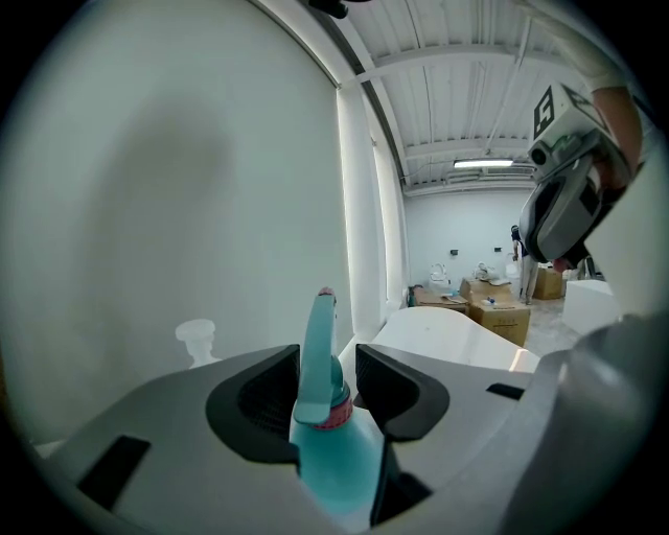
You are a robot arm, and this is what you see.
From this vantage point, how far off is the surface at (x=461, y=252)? 2981 mm.
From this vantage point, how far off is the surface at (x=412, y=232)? 3364 mm.
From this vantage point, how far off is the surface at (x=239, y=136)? 334 mm.
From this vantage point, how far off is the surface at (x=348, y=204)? 922 mm.
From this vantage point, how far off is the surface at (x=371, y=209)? 888 mm.
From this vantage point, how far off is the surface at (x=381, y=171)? 1673 mm.
